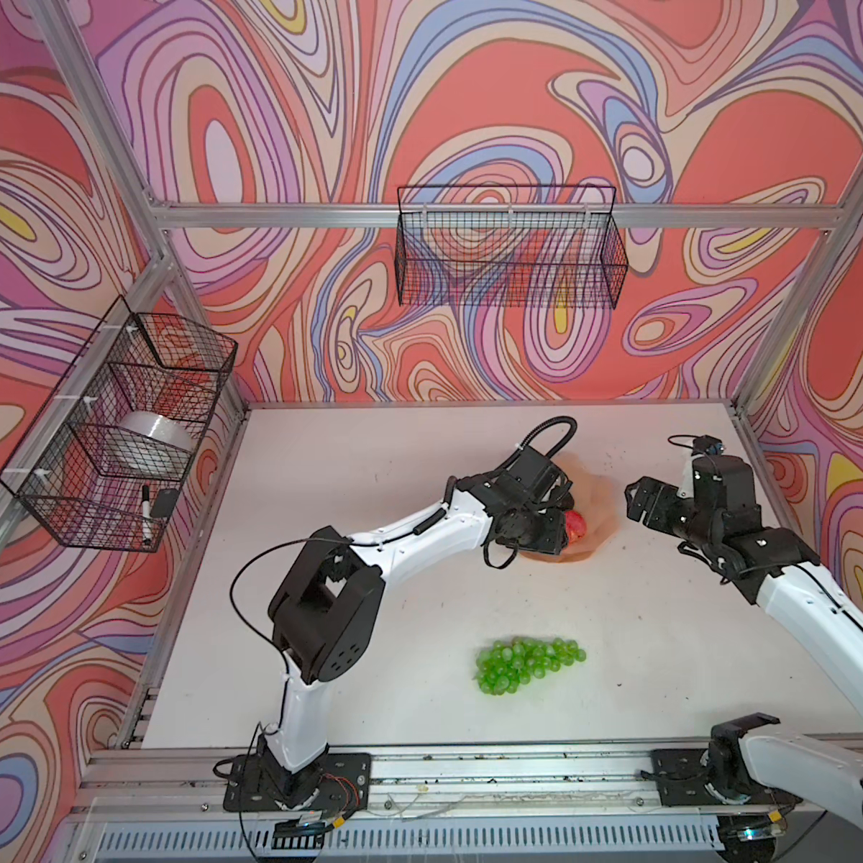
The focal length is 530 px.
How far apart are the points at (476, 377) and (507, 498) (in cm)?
61.8
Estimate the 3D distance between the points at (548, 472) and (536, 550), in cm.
14.5
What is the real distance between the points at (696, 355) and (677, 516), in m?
0.620
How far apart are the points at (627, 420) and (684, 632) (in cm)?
51.3
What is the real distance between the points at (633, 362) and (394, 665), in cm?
83.0
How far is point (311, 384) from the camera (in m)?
1.232
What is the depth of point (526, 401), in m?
1.282
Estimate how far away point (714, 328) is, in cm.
113.9
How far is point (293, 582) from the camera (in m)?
0.524
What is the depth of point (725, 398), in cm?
129.3
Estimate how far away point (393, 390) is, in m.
1.249
